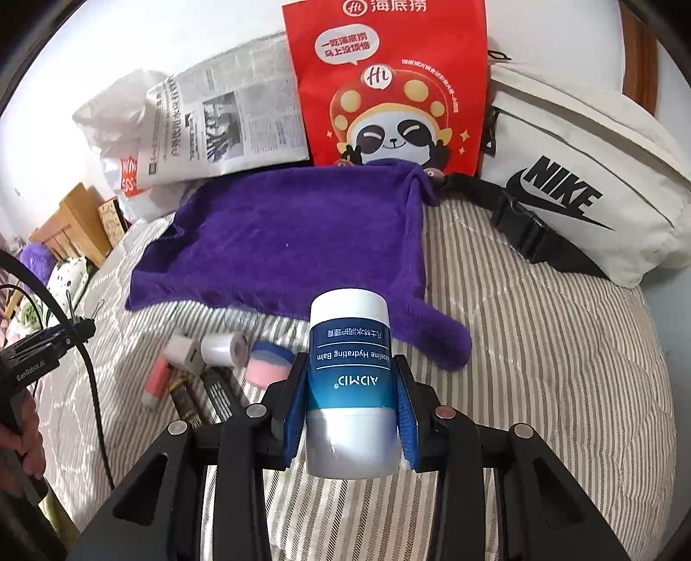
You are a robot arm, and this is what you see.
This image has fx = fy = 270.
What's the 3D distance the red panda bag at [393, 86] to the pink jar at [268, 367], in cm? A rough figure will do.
32
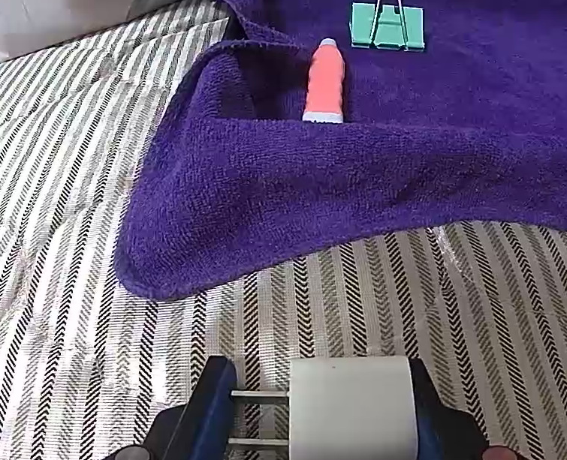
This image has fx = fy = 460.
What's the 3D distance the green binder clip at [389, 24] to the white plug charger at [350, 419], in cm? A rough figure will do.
22
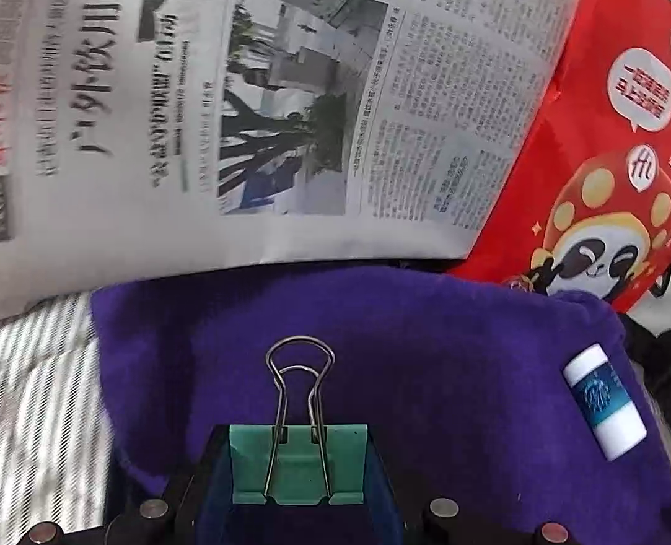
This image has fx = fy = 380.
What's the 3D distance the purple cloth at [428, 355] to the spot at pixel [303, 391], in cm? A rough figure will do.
8
